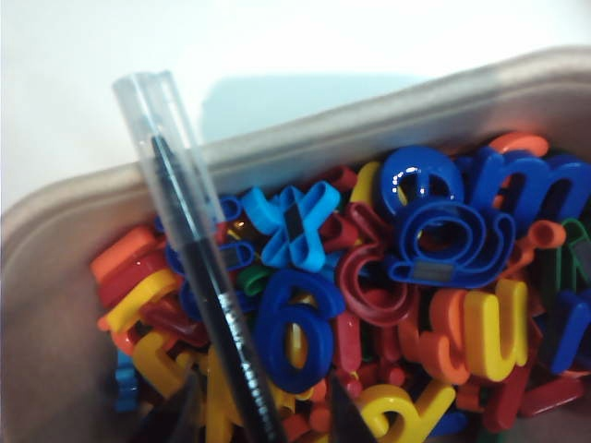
The side-to-side move that centers the gripper on the container at pixel (x=58, y=360) is 6.2cm to the left.
Aligning the claw with the pen at pixel (x=171, y=161) in the gripper's frame takes 1.8cm to the left and 4.7cm up.
The container at pixel (x=58, y=360) sits 12.2cm from the camera.
The forward offset of the pen at pixel (x=171, y=161) from the gripper's fingertips along the approach axis is 1.8cm.
